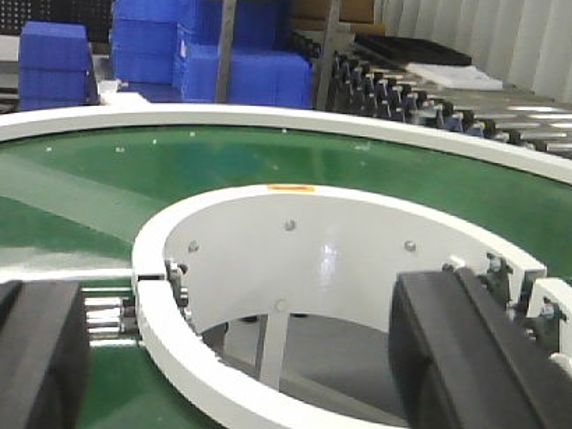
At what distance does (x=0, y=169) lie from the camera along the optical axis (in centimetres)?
120.9

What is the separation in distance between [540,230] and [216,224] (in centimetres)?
57.8

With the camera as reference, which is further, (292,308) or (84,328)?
(292,308)

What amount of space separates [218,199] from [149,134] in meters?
0.488

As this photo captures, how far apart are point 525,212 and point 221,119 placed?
70.8 centimetres

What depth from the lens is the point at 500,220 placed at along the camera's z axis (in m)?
1.270

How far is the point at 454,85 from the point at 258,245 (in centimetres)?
170.9

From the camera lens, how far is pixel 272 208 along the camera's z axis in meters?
1.154

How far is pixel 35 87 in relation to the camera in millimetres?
3583

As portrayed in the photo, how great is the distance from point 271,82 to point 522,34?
112.0cm

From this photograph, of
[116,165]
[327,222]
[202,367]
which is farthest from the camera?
[116,165]

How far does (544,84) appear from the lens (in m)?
2.812

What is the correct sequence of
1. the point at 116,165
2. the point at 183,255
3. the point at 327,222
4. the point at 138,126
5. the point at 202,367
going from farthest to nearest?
the point at 138,126, the point at 116,165, the point at 327,222, the point at 183,255, the point at 202,367

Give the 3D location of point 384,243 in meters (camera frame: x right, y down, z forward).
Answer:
(0.163, 0.047, 1.175)

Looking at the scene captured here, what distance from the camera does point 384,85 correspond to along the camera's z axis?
8.656ft

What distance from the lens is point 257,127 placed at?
166.0 centimetres

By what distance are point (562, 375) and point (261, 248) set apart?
106.9 cm

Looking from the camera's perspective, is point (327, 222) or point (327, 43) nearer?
point (327, 222)

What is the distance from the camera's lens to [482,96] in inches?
99.31

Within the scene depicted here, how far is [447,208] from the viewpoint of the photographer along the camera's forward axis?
51.23 inches

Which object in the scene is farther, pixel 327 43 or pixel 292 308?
pixel 327 43

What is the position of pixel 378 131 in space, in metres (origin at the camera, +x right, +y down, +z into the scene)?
(0.225, -0.201, 1.674)

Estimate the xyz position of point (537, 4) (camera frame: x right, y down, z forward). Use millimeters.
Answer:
(1023, -857, 2819)
